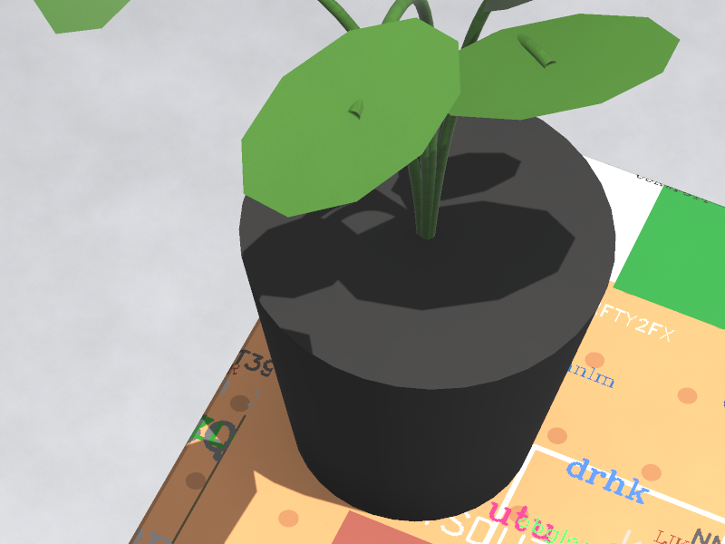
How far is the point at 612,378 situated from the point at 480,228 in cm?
13.3

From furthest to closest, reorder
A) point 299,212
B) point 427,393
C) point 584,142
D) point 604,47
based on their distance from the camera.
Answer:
1. point 584,142
2. point 427,393
3. point 604,47
4. point 299,212

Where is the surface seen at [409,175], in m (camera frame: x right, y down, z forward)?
(0.016, -0.034, 1.102)

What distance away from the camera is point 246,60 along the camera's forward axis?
2133mm

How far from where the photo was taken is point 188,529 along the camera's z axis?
1152 mm

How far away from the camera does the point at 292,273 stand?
1.076 meters

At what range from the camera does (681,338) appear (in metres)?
1.209

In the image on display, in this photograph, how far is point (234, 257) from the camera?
2036mm

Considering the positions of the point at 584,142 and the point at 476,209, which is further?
the point at 584,142

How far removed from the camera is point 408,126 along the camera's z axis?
846mm

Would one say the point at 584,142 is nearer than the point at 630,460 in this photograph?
No

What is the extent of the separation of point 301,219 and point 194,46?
3.485 ft

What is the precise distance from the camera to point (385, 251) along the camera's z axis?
1083 mm

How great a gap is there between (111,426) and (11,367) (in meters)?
0.078

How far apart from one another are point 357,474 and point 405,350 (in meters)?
0.087

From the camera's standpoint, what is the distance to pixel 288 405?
113.4 cm

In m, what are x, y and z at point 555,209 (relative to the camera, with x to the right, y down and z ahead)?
(0.067, -0.022, 1.096)

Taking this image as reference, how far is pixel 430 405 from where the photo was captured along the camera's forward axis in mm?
1062

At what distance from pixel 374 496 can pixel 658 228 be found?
0.179m

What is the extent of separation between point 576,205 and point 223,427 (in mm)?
172

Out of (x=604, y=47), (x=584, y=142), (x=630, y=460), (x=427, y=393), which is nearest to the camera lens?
(x=604, y=47)

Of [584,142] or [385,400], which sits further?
[584,142]

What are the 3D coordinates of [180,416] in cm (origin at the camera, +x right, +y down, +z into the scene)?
(-11.4, 9.1, 196.3)
